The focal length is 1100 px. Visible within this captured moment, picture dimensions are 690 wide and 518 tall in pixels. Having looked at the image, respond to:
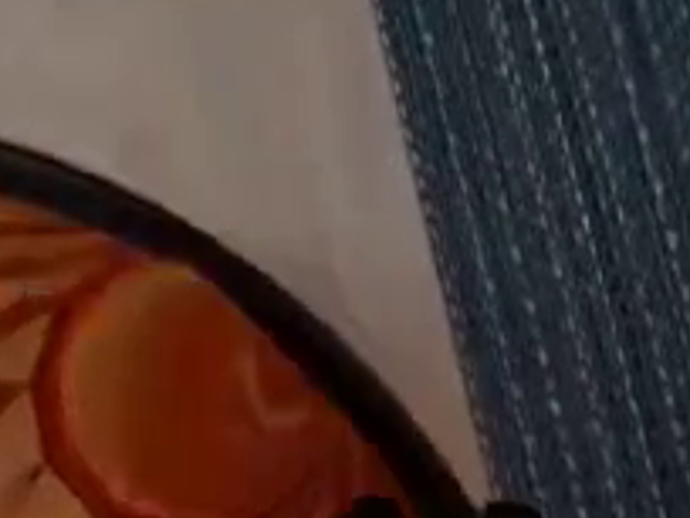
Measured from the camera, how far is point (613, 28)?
214mm

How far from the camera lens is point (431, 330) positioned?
0.21 meters

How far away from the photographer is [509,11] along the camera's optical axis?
220mm

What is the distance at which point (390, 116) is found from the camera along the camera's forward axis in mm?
224

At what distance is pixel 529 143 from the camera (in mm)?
215

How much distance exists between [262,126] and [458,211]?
45 mm

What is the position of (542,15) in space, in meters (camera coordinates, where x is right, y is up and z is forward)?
(0.038, 0.047, 0.218)

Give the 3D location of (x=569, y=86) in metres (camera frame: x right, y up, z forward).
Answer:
(0.043, 0.033, 0.214)

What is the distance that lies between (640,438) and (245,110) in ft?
0.34

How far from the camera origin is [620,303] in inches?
8.11

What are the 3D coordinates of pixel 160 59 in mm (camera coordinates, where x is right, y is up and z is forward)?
(-39, 42, 238)

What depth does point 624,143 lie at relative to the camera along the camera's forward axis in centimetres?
21.0

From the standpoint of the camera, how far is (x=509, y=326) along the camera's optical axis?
0.690 feet

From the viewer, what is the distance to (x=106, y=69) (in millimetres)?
241

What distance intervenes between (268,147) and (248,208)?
0.043 ft

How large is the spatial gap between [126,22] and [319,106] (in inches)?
1.90
